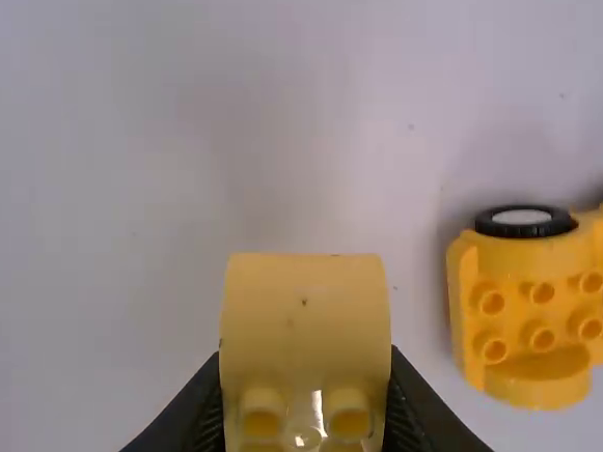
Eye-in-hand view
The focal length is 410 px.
The yellow block located at <304, 309> appears at a camera distance of 3.1 inches.
The spot at <278, 31> appears at a camera distance of 4.6 inches.
The spot at <374, 250> appears at a camera distance of 5.4 inches.
The spot at <501, 232> appears at a camera distance of 4.8 inches.
The spot at <29, 130> appears at a camera distance of 4.5 inches.
The spot at <281, 117> appears at a camera distance of 4.8 inches.
